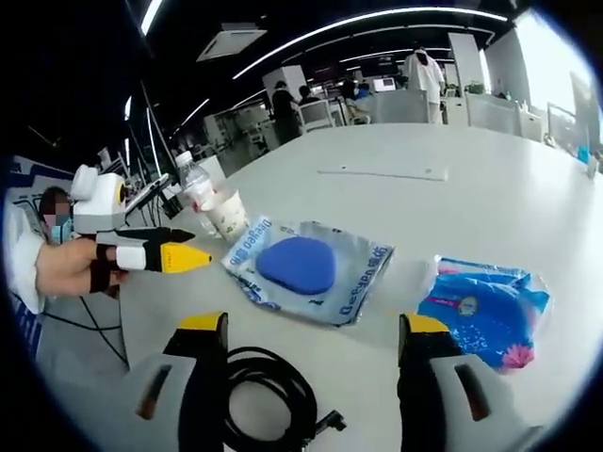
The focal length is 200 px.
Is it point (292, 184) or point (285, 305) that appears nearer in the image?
point (285, 305)

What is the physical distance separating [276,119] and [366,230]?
12.082 feet

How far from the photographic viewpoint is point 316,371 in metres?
0.13

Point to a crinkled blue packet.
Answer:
(485, 306)

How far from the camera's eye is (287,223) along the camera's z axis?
0.29m

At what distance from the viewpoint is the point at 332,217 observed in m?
0.30

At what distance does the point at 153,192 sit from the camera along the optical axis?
1.602ft

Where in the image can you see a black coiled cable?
[268,400]

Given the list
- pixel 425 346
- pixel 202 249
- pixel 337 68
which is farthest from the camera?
pixel 337 68

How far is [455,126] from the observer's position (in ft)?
1.91

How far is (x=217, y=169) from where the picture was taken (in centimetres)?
190.9

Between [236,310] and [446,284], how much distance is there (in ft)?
0.71

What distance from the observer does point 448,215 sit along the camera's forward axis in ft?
0.75

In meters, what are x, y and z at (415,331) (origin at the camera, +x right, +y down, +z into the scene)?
(0.051, 0.049, 0.075)

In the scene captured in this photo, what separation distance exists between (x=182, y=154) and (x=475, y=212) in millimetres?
473

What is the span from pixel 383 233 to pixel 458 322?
5.84 inches

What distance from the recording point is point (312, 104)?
93.33 inches

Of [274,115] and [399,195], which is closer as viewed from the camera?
[399,195]

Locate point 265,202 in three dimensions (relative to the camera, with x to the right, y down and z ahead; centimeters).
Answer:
(-9.6, -5.6, 42.0)
